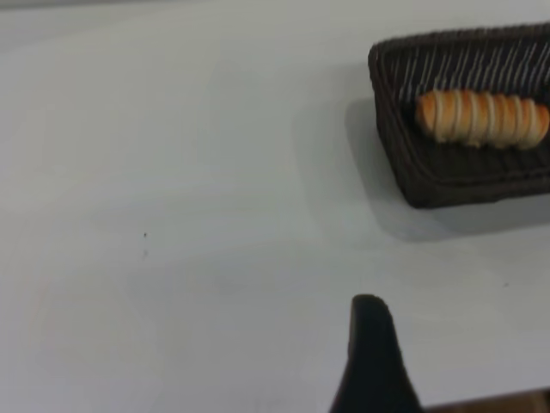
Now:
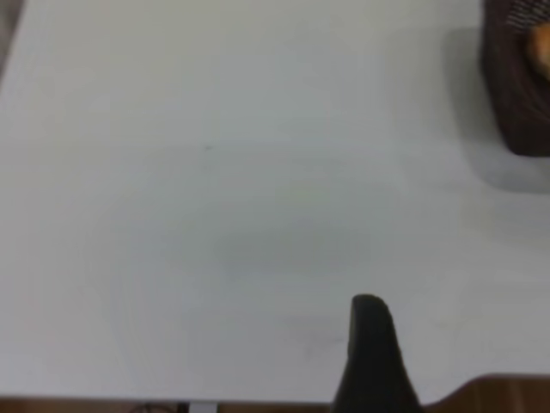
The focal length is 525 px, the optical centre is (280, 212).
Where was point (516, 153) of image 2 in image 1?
[415, 207]
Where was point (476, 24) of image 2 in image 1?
[372, 95]
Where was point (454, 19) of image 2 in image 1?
[352, 92]
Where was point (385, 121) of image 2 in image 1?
[302, 189]
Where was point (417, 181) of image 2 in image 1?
[334, 241]
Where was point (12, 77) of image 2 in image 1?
out of view
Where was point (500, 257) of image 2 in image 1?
[411, 302]
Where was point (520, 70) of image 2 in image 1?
[407, 142]
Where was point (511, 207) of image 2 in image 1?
[416, 257]
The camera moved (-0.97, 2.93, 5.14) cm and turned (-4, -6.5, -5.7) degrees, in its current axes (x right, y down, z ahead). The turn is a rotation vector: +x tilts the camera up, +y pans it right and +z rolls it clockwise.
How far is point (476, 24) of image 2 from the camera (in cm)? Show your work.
Same point in image 1: (372, 95)
Lens distortion: small
Without the rotation = (372, 95) rotated by (4, 6.5, 5.7) degrees = (451, 65)
Shift in y = 65 − 24 = 41 px
Pixels from centre = 65 − 212 = -147 px
Depth = (focal length × move down − pixels from centre × move ahead) ÷ shift = (525 × 2.93 − (-147) × 5.14) ÷ 41 = (1538.25 − (-755.58)) ÷ 41 = 2293.83 ÷ 41 = 55.9 cm
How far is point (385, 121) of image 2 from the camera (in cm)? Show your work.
Same point in image 1: (302, 189)
Lens distortion: small
Without the rotation = (302, 189) rotated by (4, 6.5, 5.7) degrees = (366, 157)
Shift in y = 157 − 121 = 36 px
Pixels from centre = 157 − 212 = -55 px
Depth = (focal length × move down − pixels from centre × move ahead) ÷ shift = (525 × 2.93 − (-55) × 5.14) ÷ 36 = (1538.25 − (-282.7)) ÷ 36 = 1820.95 ÷ 36 = 50.6 cm
